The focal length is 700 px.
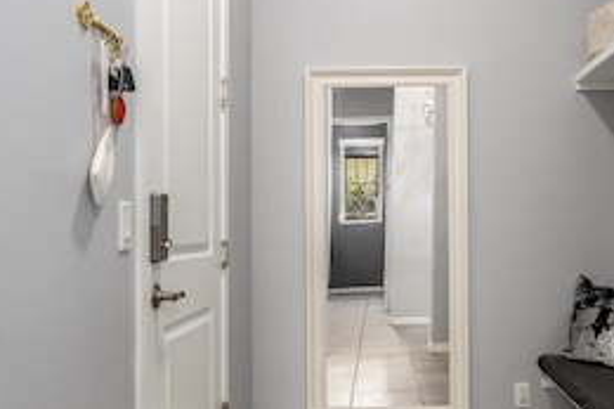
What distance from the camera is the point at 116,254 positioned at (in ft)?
5.37

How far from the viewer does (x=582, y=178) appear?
3.02 metres

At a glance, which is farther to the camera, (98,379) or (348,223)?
(348,223)

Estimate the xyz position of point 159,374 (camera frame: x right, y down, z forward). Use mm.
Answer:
(-386, 457, 1892)

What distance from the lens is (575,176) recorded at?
3.02 m

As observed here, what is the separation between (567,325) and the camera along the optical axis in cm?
299

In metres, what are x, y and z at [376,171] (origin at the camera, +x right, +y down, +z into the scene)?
(0.33, -0.15, 3.15)

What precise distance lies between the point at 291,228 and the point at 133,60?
1.54 m

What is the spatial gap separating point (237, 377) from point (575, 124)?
5.99ft

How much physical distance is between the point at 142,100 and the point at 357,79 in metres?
1.52

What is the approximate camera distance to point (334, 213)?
124 inches

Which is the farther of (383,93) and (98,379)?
(383,93)

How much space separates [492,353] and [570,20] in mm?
1527

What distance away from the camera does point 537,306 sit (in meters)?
3.02

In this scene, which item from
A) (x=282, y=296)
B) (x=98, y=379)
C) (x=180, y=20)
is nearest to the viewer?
(x=98, y=379)

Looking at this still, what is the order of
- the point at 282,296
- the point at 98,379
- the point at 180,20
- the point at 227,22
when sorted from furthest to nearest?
the point at 282,296, the point at 227,22, the point at 180,20, the point at 98,379

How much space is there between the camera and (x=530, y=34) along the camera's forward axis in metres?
3.05

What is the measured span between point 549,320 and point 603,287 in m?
0.28

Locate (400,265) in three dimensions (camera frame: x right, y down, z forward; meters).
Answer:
(0.44, 0.28, 3.17)

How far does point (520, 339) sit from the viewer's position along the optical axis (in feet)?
9.91

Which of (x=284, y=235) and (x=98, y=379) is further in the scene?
(x=284, y=235)

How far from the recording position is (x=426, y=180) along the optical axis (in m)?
3.13

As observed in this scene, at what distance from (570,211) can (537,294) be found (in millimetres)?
398
